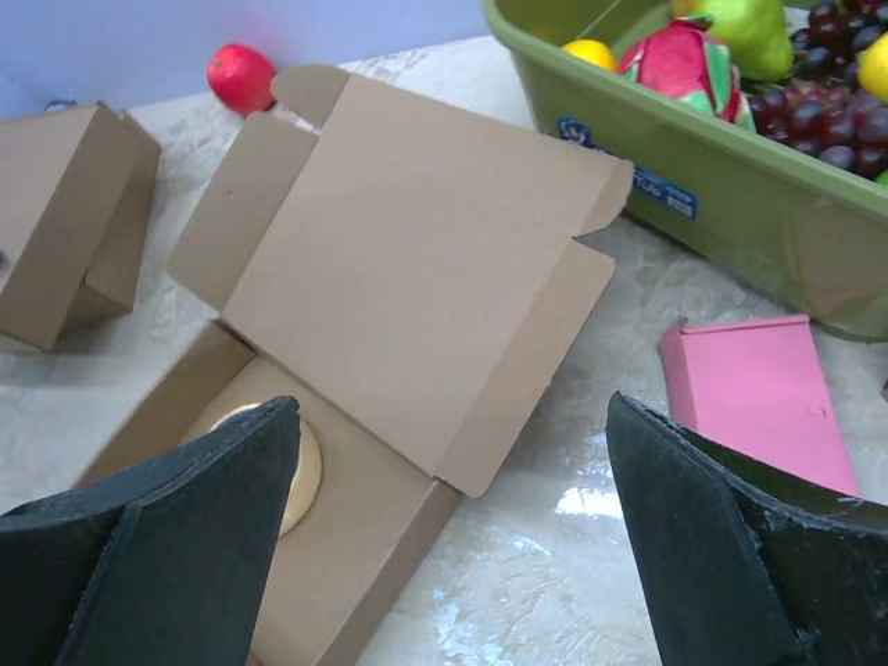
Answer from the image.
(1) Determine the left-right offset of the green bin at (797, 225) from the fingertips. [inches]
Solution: 7.3 inches to the right
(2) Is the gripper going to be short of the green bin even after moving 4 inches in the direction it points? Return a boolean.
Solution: true
